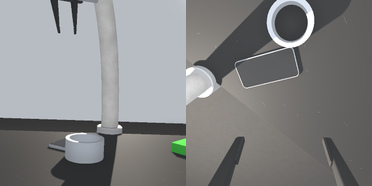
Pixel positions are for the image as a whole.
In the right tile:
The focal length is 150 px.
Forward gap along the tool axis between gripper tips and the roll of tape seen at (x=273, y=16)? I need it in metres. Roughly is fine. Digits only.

0.28

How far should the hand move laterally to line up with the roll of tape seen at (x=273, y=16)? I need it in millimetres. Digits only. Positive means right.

-22

